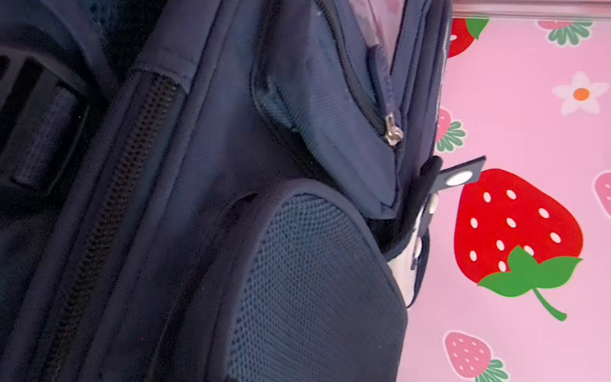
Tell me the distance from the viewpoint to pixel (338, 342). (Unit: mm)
~172 millimetres
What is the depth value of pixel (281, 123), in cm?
~12.9 centimetres
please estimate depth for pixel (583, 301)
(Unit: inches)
~28.5 inches
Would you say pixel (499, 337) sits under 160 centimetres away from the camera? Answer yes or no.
yes
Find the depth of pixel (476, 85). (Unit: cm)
~78.7 centimetres
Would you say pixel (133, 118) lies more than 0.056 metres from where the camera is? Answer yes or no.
yes
